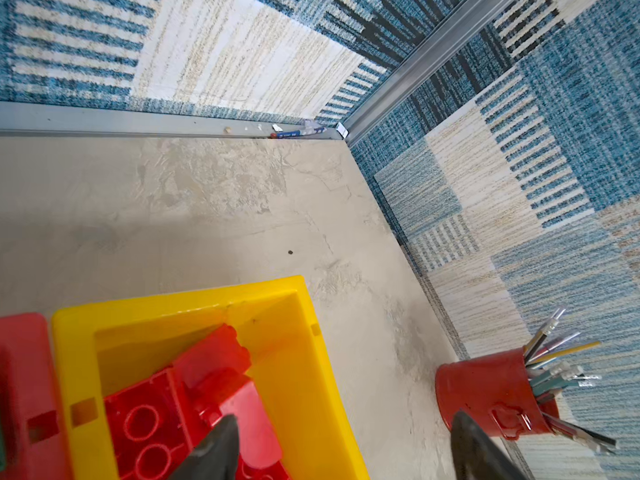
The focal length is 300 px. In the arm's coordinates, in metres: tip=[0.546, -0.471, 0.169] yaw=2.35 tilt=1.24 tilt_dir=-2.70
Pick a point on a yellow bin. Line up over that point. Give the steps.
Yellow bin: at (118, 340)
Where the gripper would land: (175, 460)
Error right in the image ≈ -0.057 m
Error up in the image ≈ 0.034 m
Image right, in the arm's axes = (cos(yaw), sin(yaw)) = (cos(2.35), sin(2.35)) = (-0.703, 0.711)
Image up, in the arm's axes = (-sin(yaw), cos(yaw)) = (-0.711, -0.703)
Move = error right × image right + error up × image up = -0.057 × (-0.703, 0.711) + 0.034 × (-0.711, -0.703) = (0.016, -0.064) m
Goal = tip + move = (0.546, -0.471) + (0.016, -0.064) = (0.562, -0.535) m
Length of the move = √(0.016² + (-0.064)²) = 0.066 m
Lined up before moving (within 0.02 m)? 0.066 ≥ 0.02, so no
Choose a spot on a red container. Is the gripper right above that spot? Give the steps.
Red container: at (482, 387)
Where the gripper would land: (175, 460)
Error right in the image ≈ 0.313 m
Error up in the image ≈ 0.078 m
Image right, in the arm's axes = (cos(yaw), sin(yaw)) = (cos(2.35), sin(2.35)) = (-0.703, 0.711)
Image up, in the arm's axes = (-sin(yaw), cos(yaw)) = (-0.711, -0.703)
Move = error right × image right + error up × image up = 0.313 × (-0.703, 0.711) + 0.078 × (-0.711, -0.703) = (-0.275, 0.168) m
Goal = tip + move = (0.546, -0.471) + (-0.275, 0.168) = (0.271, -0.303) m
Length of the move = √((-0.275)² + 0.168²) = 0.322 m
Lined up (within 0.02 m)? 0.322 ≥ 0.02, so no
